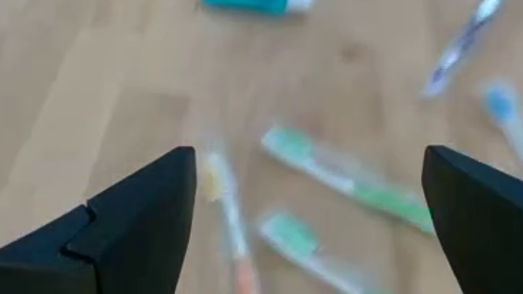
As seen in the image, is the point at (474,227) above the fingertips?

No.

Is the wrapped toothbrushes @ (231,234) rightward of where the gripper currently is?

no

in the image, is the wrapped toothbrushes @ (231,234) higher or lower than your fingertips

Lower.

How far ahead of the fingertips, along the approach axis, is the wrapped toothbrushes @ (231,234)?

About 12.4 centimeters.

